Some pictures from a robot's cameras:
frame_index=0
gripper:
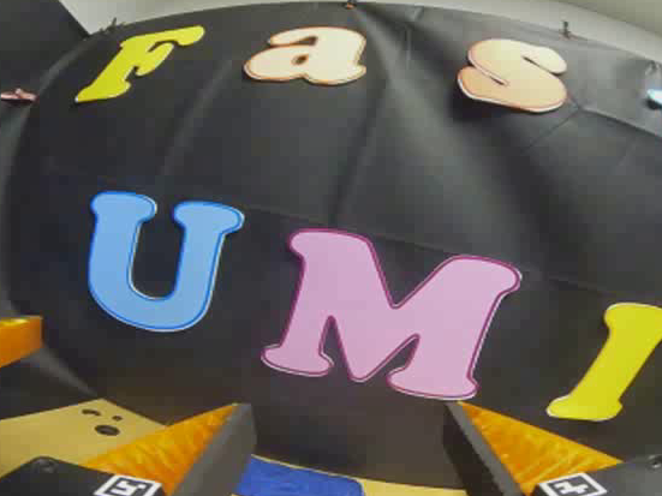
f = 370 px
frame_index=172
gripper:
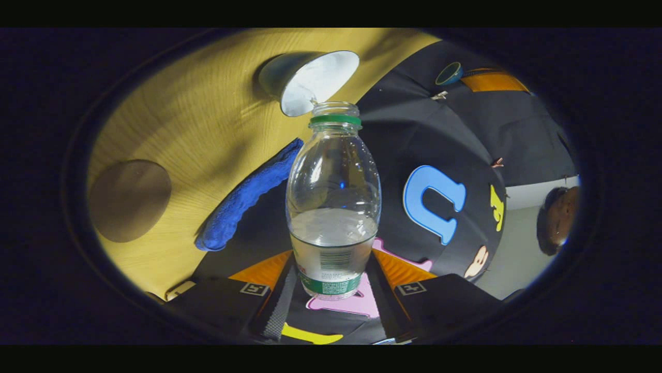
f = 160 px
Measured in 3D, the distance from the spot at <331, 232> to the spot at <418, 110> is 65 centimetres.
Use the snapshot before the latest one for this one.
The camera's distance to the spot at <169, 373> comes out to 62 centimetres.
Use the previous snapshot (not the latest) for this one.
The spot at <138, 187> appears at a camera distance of 63 centimetres.
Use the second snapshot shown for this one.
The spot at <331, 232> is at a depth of 9 centimetres.
